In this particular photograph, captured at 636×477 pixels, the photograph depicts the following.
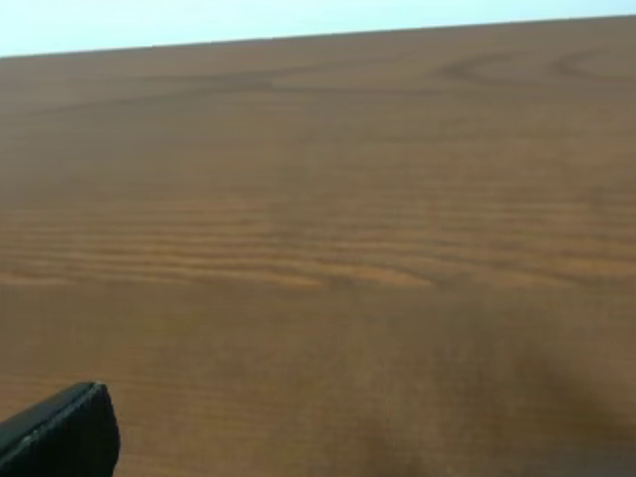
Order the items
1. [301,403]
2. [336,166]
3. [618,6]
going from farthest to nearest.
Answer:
[618,6] > [336,166] > [301,403]

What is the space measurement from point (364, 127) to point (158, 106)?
0.664 feet

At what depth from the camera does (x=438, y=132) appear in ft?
1.437

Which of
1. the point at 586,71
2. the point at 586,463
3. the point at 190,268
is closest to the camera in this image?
the point at 586,463

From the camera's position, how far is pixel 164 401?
0.303 meters

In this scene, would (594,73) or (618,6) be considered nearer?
(594,73)

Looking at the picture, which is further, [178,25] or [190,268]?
[178,25]

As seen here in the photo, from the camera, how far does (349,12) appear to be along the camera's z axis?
2.029 ft

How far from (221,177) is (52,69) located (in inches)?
13.19

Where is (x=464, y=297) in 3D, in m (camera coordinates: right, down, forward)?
(0.077, 0.031, 0.313)

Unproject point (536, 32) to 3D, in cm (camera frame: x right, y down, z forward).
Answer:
(20.5, -19.3, 53.5)

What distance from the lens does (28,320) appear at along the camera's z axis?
0.367 meters

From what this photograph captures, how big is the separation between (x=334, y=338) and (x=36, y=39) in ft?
1.991

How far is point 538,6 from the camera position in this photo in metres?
0.569

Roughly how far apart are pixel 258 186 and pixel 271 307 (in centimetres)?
11.8

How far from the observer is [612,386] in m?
0.257

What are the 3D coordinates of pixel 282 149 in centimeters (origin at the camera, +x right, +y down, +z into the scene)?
(-2.5, -6.8, 45.8)

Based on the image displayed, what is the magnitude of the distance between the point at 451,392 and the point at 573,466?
0.060m

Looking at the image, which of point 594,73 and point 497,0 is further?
point 497,0

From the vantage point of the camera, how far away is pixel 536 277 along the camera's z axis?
31.3cm

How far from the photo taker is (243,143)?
0.473 meters

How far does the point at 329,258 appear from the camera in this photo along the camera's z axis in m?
0.356

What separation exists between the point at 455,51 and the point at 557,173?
21.0 centimetres
